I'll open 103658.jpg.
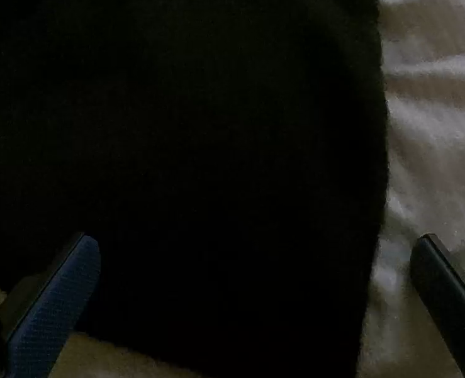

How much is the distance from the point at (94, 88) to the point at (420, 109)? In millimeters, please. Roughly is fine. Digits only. 129
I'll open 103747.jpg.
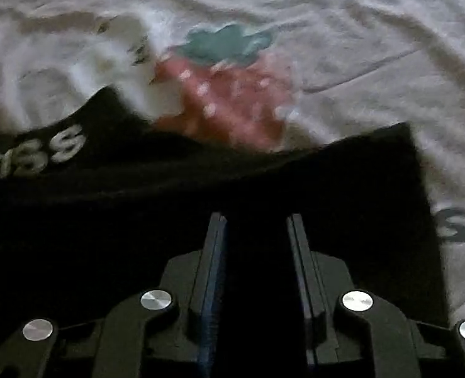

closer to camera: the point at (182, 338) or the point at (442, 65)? point at (182, 338)
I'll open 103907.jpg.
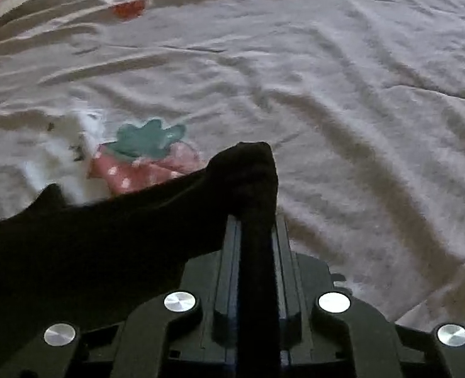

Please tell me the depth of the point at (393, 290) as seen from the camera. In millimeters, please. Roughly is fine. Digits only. 157
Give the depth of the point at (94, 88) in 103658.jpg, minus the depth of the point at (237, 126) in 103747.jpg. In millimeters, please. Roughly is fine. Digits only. -29
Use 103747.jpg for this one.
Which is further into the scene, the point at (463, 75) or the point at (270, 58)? point at (270, 58)
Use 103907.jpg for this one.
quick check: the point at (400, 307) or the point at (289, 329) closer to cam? point at (289, 329)
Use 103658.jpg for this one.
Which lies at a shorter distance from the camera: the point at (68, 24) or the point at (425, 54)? point at (425, 54)
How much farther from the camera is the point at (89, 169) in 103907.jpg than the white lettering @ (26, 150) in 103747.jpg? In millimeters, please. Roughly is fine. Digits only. 60
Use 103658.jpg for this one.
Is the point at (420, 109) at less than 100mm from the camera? No.
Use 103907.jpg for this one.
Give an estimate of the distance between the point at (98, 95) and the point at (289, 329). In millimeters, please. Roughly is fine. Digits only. 283
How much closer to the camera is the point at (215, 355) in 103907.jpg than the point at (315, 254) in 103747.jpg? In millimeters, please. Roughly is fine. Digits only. 33
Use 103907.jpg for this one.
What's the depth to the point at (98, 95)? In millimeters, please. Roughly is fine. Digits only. 304
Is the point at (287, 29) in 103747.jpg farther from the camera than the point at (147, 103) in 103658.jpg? Yes.
